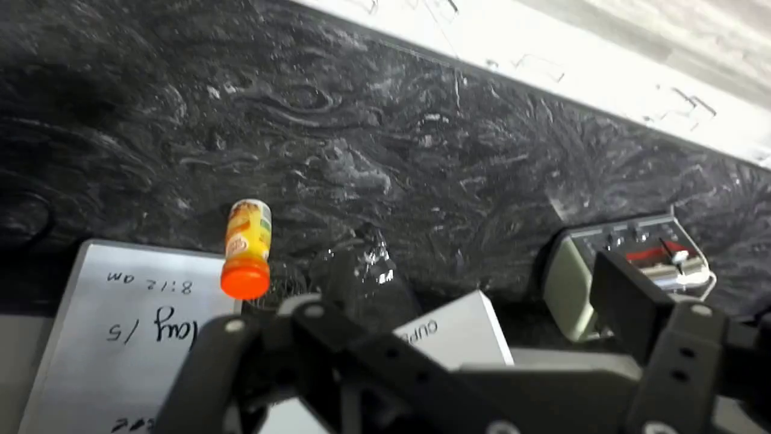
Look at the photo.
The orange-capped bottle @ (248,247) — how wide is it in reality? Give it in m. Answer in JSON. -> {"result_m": 0.071}
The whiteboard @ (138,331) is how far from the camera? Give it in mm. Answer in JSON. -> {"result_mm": 746}
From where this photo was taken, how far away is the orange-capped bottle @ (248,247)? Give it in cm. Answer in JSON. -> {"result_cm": 71.5}
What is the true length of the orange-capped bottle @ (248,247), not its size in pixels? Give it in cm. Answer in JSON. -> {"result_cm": 17.6}
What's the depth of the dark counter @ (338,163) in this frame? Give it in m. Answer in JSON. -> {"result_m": 0.750}
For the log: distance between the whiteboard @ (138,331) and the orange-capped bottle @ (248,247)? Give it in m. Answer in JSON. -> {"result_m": 0.244}
